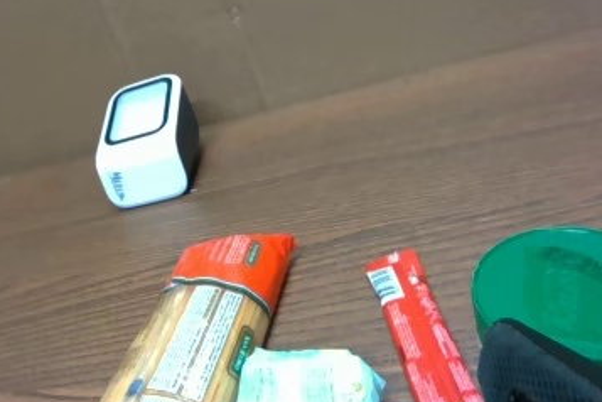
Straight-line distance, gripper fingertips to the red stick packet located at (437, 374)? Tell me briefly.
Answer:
Distance is 21.6 centimetres.
